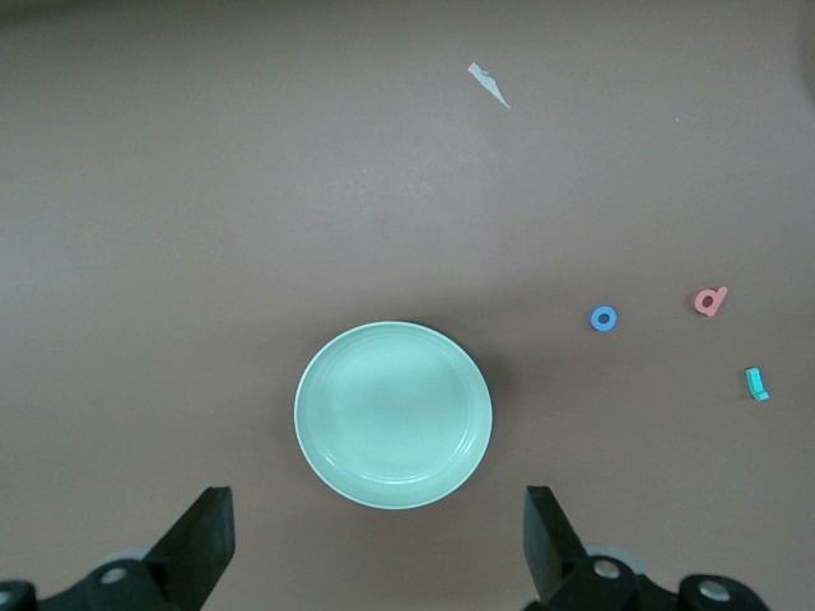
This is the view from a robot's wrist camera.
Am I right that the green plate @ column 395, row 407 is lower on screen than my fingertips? no
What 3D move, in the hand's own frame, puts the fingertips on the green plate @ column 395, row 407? left by 0.3 inches; down by 2.7 inches; forward by 13.5 inches
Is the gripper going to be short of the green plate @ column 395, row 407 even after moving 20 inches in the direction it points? no
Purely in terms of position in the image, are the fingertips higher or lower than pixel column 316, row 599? higher
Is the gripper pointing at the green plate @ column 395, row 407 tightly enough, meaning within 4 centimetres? no
